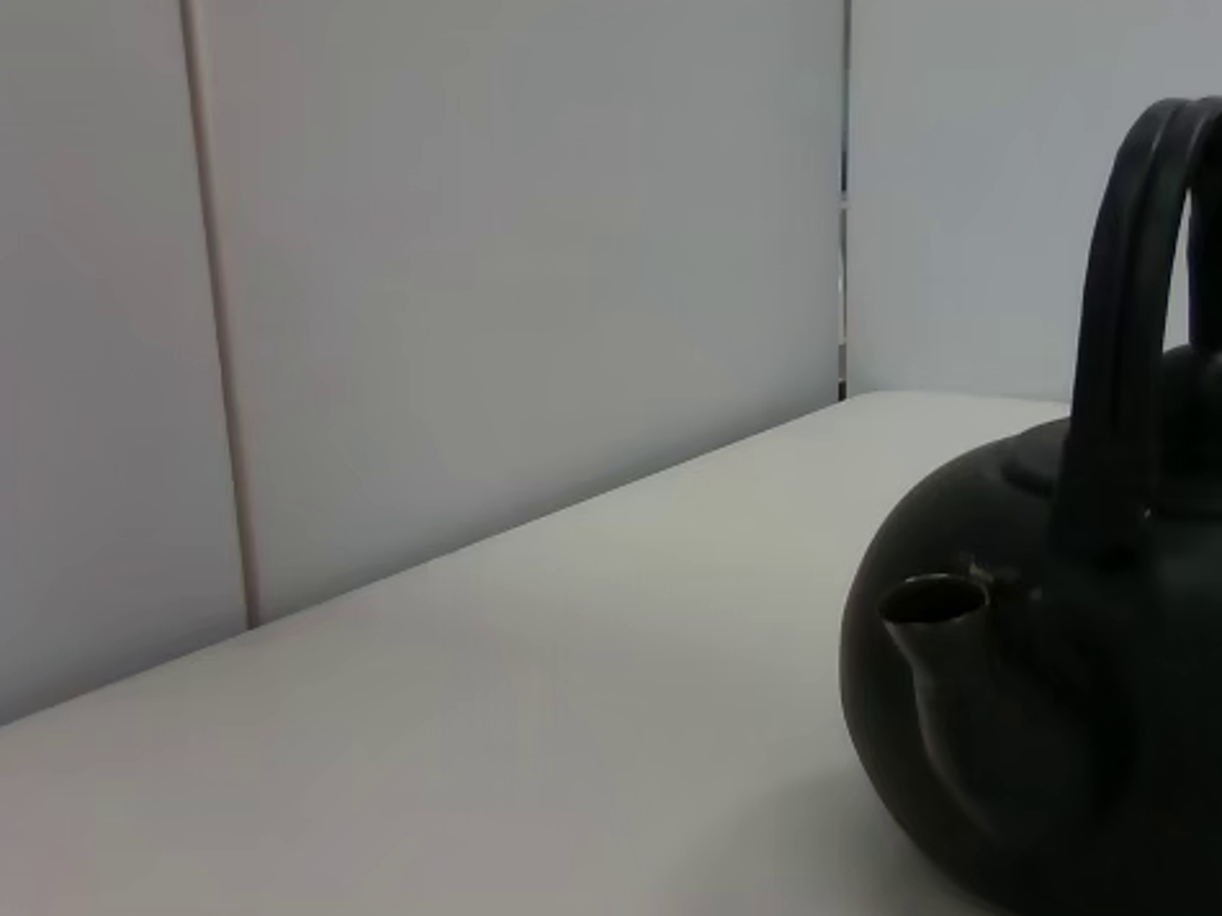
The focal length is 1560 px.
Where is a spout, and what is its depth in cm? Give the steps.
Location: (1009, 752)
Opposite edges: (926, 748), (1033, 672)
Size in pixels = sqrt((1033 - 926)^2 + (748 - 672)^2) = 131 px
Real size: about 2.1 cm
Depth = focal length * real size / size in pixels = 1560 * 2.1 / 131 = 25.0 cm
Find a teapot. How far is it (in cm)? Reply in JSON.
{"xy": [1130, 623], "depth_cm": 26.8}
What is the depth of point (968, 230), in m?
0.767
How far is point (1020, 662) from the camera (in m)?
0.260
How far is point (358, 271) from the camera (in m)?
0.524
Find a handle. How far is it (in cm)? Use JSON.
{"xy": [1202, 150], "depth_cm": 28.9}
